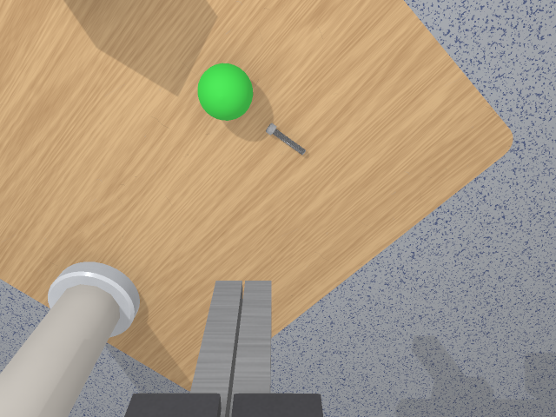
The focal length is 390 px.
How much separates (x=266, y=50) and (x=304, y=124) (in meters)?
0.067

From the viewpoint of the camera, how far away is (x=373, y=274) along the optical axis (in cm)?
40.7

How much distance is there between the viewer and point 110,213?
1.245 feet

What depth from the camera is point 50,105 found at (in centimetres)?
33.3

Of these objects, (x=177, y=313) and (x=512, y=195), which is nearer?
(x=512, y=195)

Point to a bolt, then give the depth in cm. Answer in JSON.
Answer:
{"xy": [284, 138], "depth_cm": 33.5}

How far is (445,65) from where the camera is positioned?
31.2 centimetres

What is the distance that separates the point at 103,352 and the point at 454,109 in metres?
0.459

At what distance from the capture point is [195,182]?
1.191 ft

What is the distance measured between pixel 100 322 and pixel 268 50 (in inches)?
11.41

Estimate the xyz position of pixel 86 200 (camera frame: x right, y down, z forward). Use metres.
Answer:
(-0.183, -0.008, 0.373)

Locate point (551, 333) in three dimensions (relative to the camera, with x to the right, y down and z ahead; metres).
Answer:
(0.306, 0.140, 0.439)

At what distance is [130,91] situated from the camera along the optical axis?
326 millimetres

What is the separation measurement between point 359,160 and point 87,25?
0.809 feet

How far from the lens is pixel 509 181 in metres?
0.357

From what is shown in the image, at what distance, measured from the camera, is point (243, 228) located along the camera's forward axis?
0.384 m

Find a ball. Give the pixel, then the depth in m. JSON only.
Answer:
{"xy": [225, 91], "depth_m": 0.284}

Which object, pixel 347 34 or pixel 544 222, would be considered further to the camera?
pixel 544 222

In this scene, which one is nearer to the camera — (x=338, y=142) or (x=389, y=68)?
(x=389, y=68)
